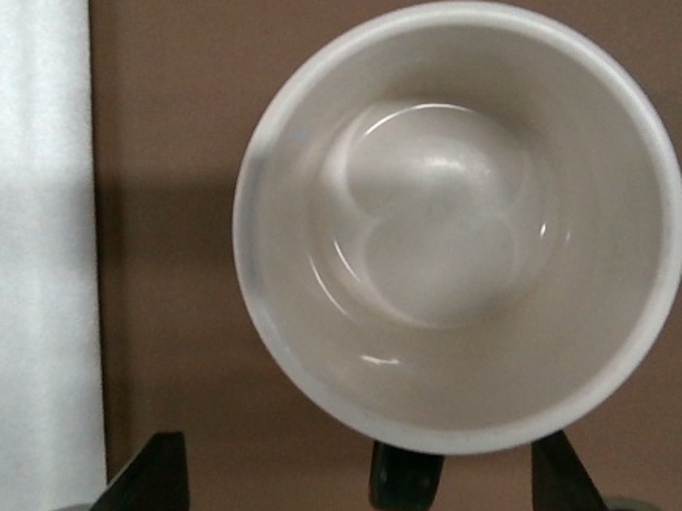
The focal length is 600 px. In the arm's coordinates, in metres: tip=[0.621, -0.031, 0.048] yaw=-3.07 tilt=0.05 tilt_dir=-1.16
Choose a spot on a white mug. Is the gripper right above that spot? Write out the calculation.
White mug: pixel (460, 204)
Where the gripper would land: (371, 375)
Error right in the image ~ 0.033 m
Error up in the image ~ 0.062 m
Image right, in the arm's axes = (cos(yaw), sin(yaw)) = (cos(-3.07), sin(-3.07)) = (-0.997, -0.072)
Image up, in the arm's axes = (-sin(yaw), cos(yaw)) = (0.072, -0.997)
Move = error right * image right + error up * image up = 0.033 * (-0.997, -0.072) + 0.062 * (0.072, -0.997) = (-0.028, -0.064) m
Target = tip + move = (0.621, -0.031) + (-0.028, -0.064) = (0.593, -0.095) m
Distance to move = sqrt((-0.028)**2 + (-0.064)**2) = 0.070 m
Lined up (within 0.02 m)? 0.070 >= 0.02, so no
